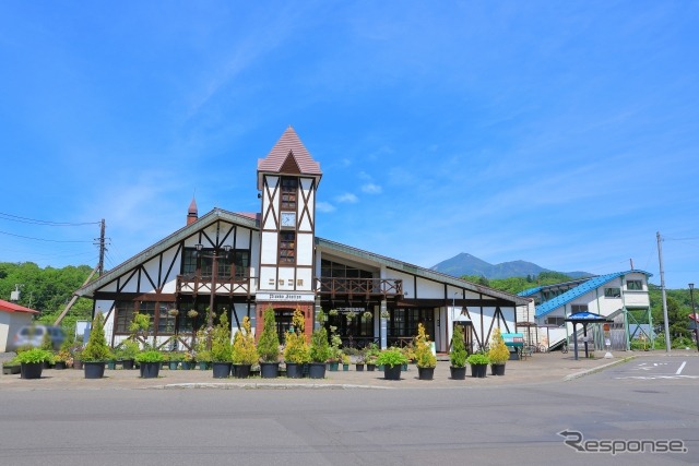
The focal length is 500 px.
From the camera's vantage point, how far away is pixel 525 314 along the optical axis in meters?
36.9

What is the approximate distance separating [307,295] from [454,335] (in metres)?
10.8

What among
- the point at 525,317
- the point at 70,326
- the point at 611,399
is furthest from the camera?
the point at 525,317

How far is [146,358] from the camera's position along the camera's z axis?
14.8m

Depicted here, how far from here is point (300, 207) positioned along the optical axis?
2673 cm

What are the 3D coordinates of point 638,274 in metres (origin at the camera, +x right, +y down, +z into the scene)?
(24.02, 3.45, 41.78)

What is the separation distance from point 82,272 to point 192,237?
193 ft

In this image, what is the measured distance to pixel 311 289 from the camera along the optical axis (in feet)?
85.2

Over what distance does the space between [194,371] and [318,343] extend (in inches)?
213

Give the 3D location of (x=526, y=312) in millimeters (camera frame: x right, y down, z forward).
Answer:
(12694, 5702, 35938)

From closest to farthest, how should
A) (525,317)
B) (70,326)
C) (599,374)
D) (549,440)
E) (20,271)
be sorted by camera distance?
1. (549,440)
2. (599,374)
3. (70,326)
4. (525,317)
5. (20,271)

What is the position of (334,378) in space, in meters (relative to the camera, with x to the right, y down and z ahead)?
(-0.46, 4.54, 15.70)

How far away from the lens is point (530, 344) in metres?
33.0

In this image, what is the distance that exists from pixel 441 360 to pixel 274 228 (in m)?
10.9

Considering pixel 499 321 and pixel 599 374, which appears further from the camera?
pixel 499 321

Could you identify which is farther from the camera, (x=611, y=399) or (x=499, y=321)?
(x=499, y=321)

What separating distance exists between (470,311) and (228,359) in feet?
54.4

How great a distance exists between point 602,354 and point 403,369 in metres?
20.4

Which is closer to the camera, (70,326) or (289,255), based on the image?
(70,326)

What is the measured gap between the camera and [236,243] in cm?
2723

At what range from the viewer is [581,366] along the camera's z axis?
71.1 ft

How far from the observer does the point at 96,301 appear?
2561cm

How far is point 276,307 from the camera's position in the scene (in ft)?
83.6
